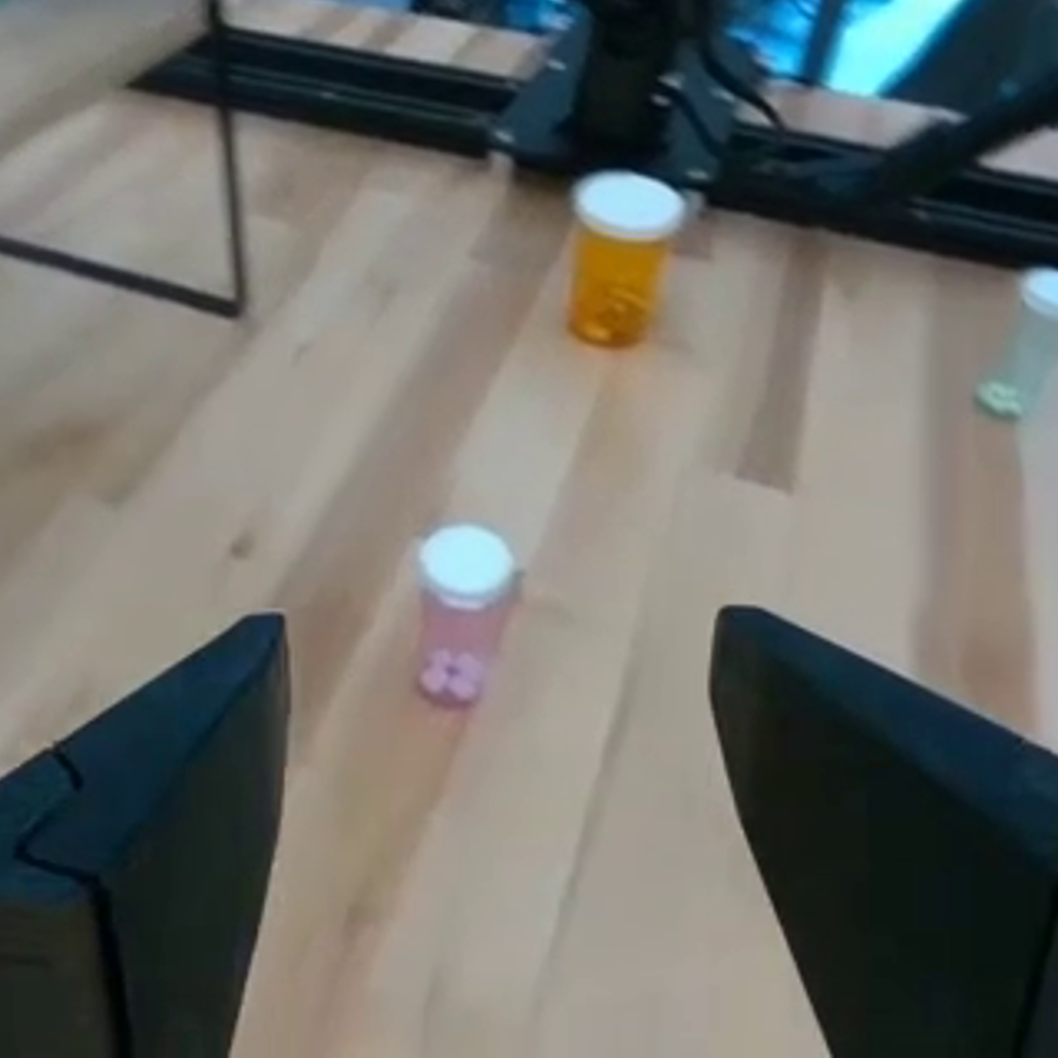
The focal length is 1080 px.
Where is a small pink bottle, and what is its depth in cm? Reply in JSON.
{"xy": [464, 613], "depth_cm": 31.9}
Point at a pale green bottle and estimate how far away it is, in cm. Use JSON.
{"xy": [1043, 338], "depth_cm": 44.3}
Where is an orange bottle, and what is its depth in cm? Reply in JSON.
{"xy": [623, 249], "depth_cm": 46.1}
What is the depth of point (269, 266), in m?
0.54
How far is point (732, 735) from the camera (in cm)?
10.1
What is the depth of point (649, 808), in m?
0.33
